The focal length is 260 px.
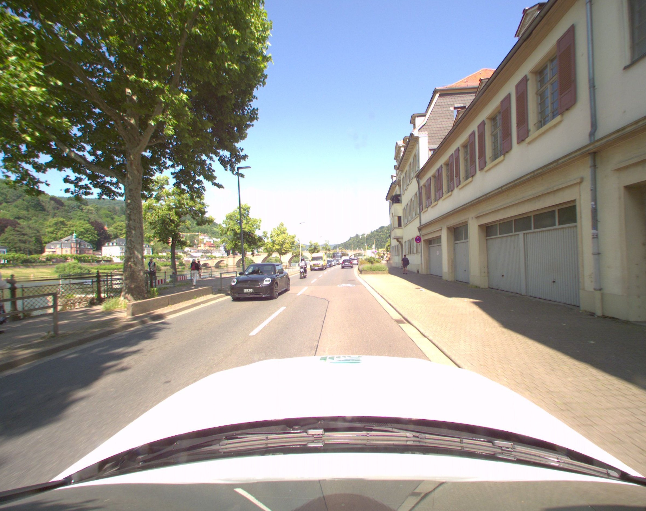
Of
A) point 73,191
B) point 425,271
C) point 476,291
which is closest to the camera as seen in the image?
point 476,291

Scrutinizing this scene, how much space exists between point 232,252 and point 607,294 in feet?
107

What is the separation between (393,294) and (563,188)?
20.3 ft

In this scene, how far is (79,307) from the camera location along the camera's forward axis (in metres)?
9.18

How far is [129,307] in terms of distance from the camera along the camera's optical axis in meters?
8.71

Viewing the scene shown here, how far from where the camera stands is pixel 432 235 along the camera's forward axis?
1790 cm

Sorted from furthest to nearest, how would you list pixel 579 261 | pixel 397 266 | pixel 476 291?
pixel 397 266
pixel 476 291
pixel 579 261

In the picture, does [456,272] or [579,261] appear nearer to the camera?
[579,261]

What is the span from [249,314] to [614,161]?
9.27 m

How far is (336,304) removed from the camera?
8.66 m

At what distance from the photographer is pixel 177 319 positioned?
23.9 feet

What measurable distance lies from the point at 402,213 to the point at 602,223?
85.0ft

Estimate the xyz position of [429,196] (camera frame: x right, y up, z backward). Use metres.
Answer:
(7.65, 4.16, -18.43)

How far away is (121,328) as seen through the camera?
6307 millimetres

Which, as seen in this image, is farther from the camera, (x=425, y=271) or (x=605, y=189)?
(x=425, y=271)

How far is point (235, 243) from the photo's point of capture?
32675mm

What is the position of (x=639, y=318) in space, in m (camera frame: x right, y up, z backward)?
(6.55, -1.28, -5.06)

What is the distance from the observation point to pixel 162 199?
2058 cm

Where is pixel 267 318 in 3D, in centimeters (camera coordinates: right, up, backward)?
(-137, -156, -665)

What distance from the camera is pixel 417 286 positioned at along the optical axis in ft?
43.8

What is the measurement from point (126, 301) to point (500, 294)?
42.7 feet

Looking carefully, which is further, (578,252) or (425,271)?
(425,271)

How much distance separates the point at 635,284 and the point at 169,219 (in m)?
24.2
